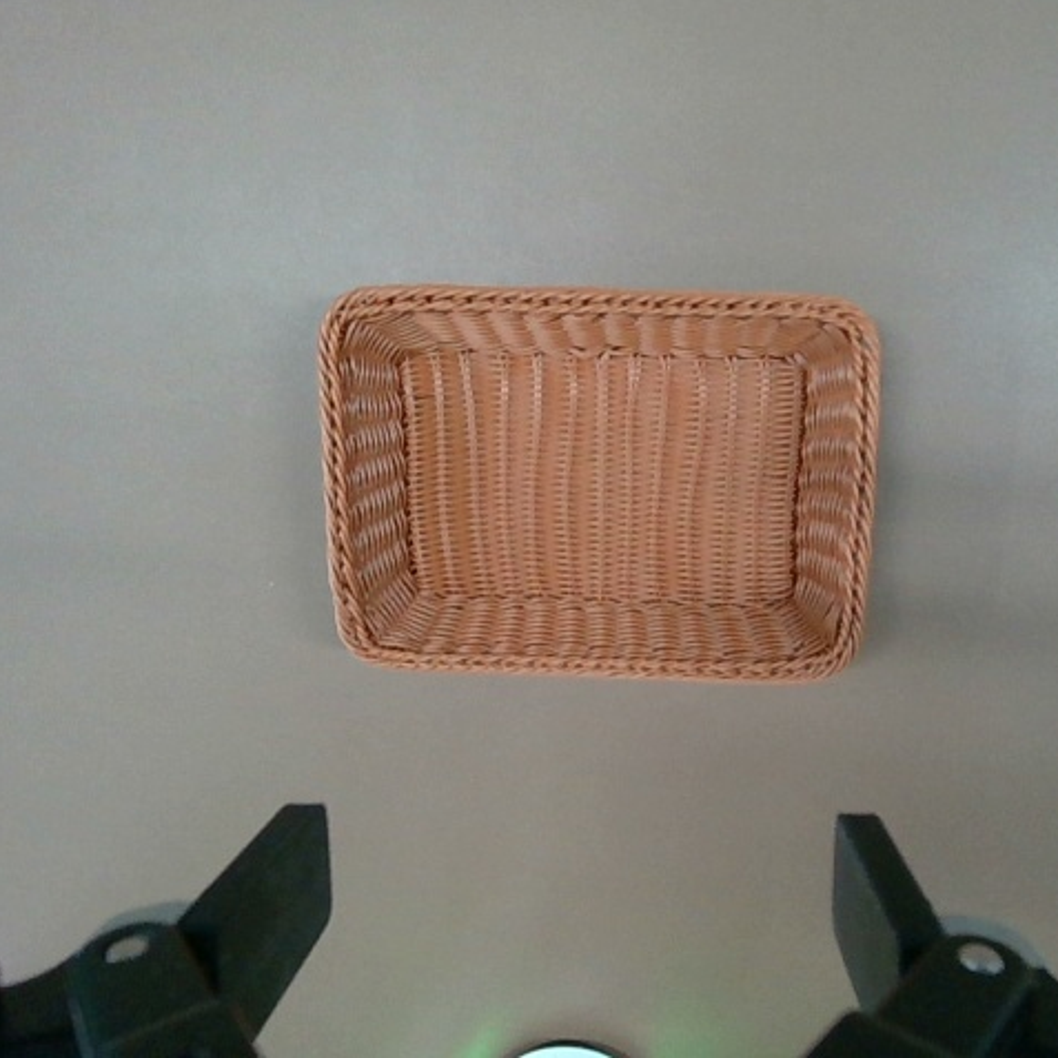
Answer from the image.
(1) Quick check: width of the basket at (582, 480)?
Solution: 24.1 cm
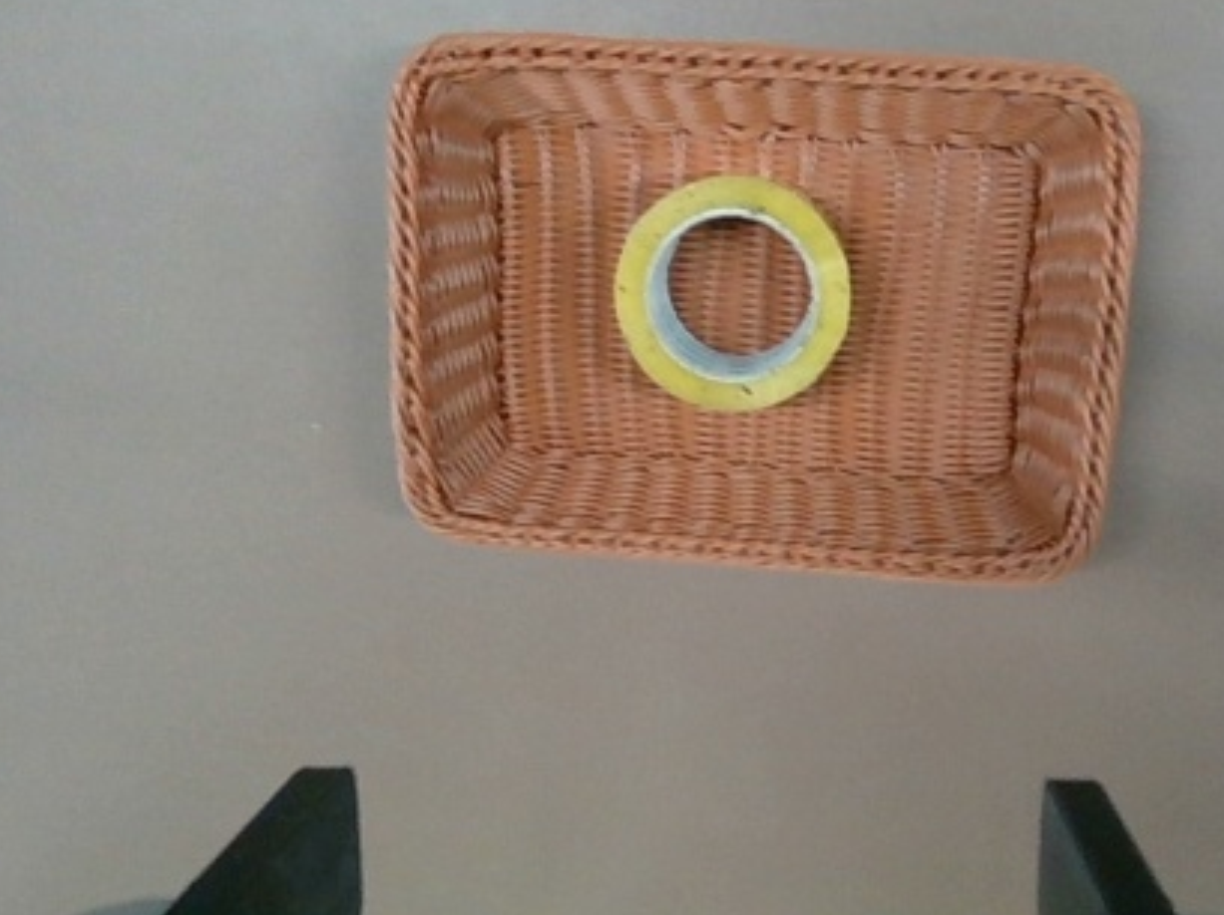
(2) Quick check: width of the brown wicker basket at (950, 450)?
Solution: 24.1 cm
